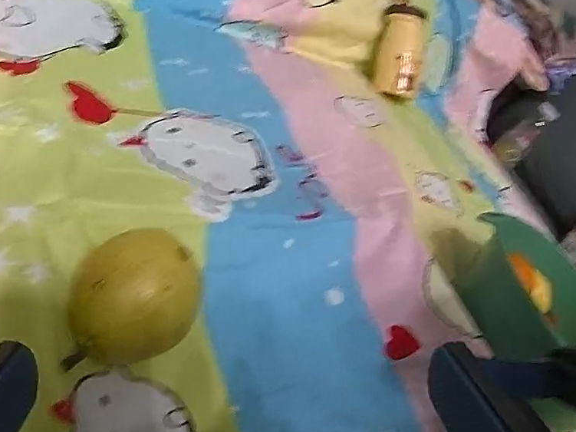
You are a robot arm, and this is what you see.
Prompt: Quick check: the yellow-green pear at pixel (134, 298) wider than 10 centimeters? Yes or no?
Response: No.

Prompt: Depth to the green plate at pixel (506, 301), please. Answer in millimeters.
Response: Somewhere near 287 millimeters.

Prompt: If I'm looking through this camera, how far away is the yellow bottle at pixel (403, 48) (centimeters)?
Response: It's roughly 62.3 centimeters from the lens.

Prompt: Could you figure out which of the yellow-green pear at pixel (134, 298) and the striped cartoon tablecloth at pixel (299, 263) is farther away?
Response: My answer is the striped cartoon tablecloth.

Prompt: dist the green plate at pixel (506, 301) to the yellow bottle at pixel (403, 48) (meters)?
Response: Somewhere around 0.452 meters.

